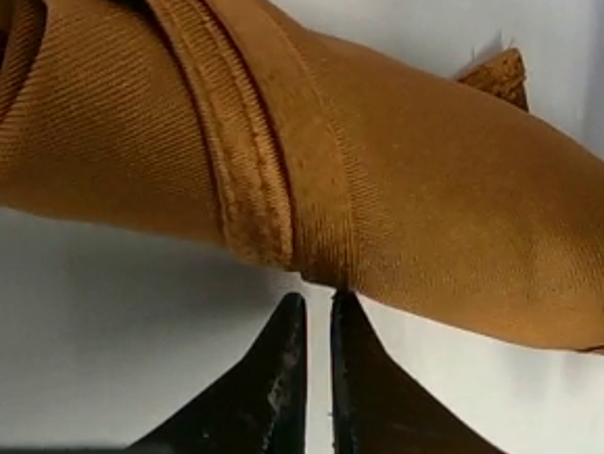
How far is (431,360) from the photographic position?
0.608ft

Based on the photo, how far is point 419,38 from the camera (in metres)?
0.164

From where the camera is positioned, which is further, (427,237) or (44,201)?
(427,237)

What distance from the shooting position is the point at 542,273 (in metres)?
0.150

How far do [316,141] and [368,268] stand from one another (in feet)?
0.079

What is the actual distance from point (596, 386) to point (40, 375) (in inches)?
6.34

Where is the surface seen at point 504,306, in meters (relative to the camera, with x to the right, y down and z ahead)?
(0.037, 0.015, 0.151)

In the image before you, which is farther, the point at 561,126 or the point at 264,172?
the point at 561,126

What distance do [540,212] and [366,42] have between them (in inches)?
1.79

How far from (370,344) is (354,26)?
0.064 m

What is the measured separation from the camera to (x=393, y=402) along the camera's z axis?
3.79 inches

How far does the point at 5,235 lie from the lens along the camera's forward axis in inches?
4.79

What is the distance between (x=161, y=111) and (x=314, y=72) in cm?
2.5

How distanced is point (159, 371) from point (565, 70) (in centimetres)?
11.9

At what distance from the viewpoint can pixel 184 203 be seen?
0.394ft

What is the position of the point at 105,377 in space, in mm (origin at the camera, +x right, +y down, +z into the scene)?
(-32, 25, 136)

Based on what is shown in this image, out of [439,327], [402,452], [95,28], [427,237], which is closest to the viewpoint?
[402,452]

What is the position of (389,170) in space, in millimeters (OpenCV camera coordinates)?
(14, -9, 129)

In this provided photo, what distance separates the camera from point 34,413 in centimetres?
13.0

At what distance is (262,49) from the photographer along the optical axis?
12.1cm

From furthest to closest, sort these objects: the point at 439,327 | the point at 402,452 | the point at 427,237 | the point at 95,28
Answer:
1. the point at 439,327
2. the point at 427,237
3. the point at 95,28
4. the point at 402,452

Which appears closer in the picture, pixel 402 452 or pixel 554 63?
pixel 402 452

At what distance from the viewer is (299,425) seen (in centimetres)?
11.8
